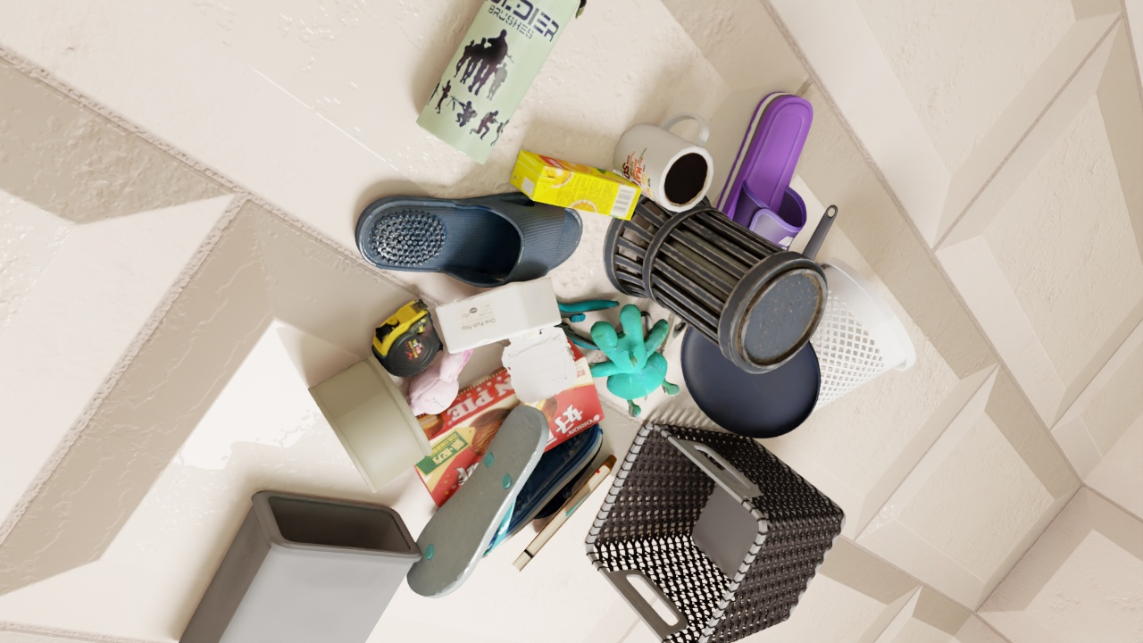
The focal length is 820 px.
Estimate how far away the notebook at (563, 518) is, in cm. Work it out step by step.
Edges: (615, 457), (515, 567)
Physical span across the view ≈ 19.4 cm
Span in the image = √((615 − 515)² + (567 − 457)²) = 149 px
Depth = focal length × physical span ÷ span in the image = 820 × 19.4 ÷ 149 = 106.8 cm
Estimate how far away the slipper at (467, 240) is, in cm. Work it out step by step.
Edges: (357, 244), (581, 238)
Physical span across the view ≈ 23.4 cm
Span in the image = √((581 − 357)² + (244 − 238)²) = 224 px
Depth = focal length × physical span ÷ span in the image = 820 × 23.4 ÷ 224 = 85.7 cm
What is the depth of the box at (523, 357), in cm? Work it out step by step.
Edges: (496, 287), (532, 405)
Physical span across the view ≈ 13.4 cm
Span in the image = √((532 − 496)² + (405 − 287)²) = 123 px
Depth = focal length × physical span ÷ span in the image = 820 × 13.4 ÷ 123 = 89.3 cm
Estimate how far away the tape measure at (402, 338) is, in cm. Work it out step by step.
Edges: (375, 357), (430, 313)
Physical span across the view ≈ 7.6 cm
Span in the image = √((430 − 375)² + (357 − 313)²) = 70 px
Depth = focal length × physical span ÷ span in the image = 820 × 7.6 ÷ 70 = 89.0 cm
